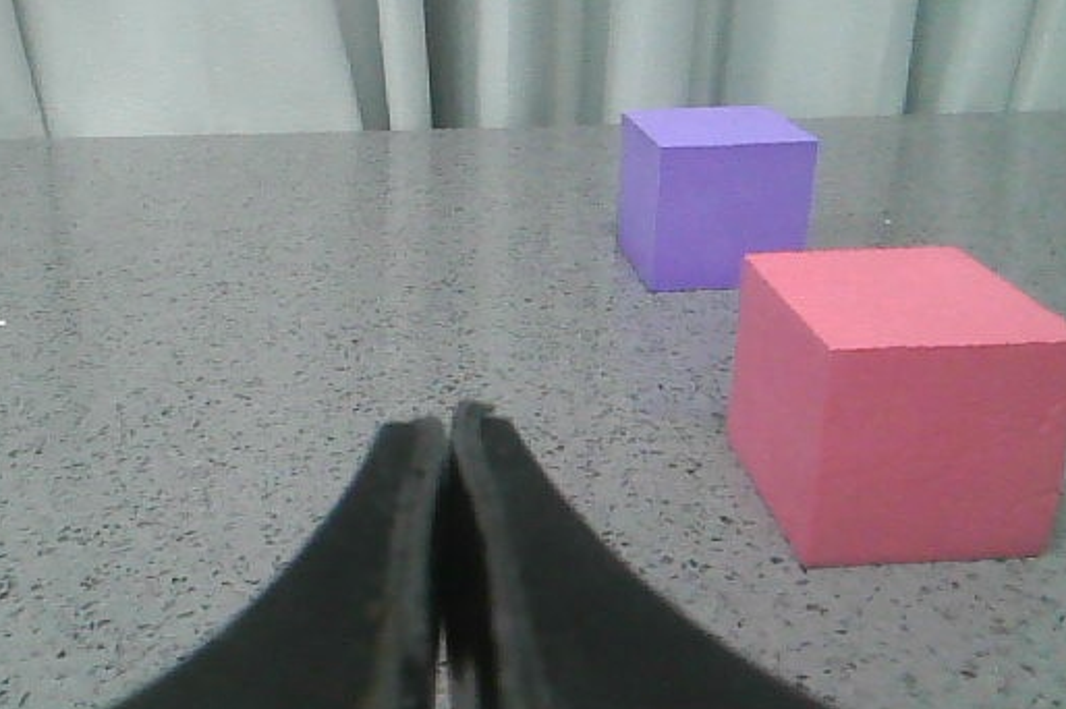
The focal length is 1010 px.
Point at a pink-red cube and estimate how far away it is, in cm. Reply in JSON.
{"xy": [909, 388], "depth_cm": 22.9}
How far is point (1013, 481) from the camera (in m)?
0.24
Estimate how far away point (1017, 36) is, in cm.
66.2
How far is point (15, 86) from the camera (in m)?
0.63
